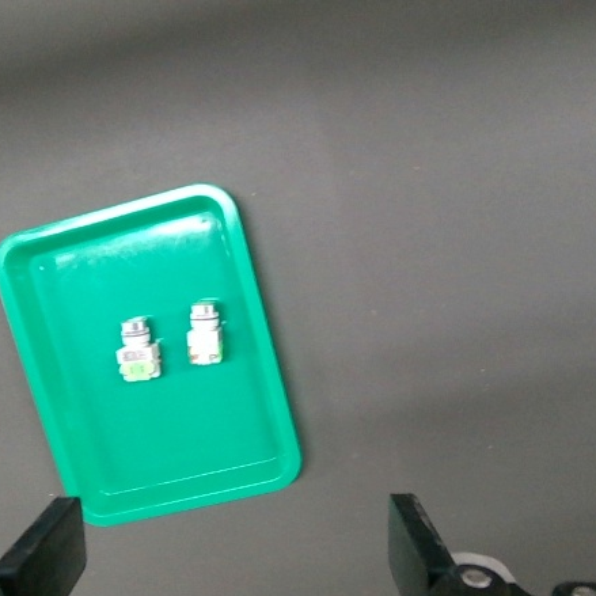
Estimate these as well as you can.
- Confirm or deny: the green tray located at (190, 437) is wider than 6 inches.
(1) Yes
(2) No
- 1
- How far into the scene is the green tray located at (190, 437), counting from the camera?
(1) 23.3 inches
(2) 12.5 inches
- 1
